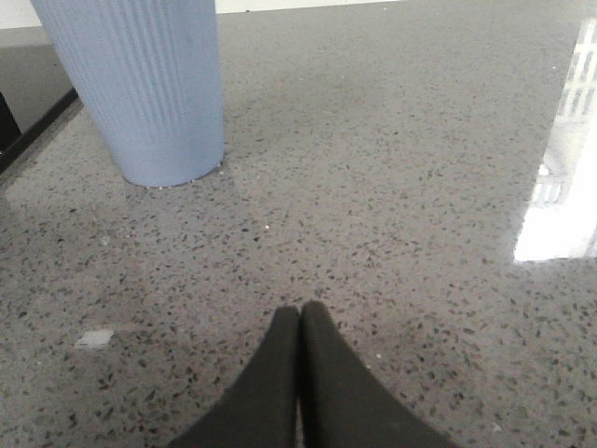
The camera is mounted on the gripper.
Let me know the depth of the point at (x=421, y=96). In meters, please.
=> 0.308 m
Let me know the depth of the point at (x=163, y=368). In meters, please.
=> 0.149 m
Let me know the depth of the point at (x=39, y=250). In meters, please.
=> 0.201 m
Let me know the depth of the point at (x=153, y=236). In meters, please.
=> 0.204 m
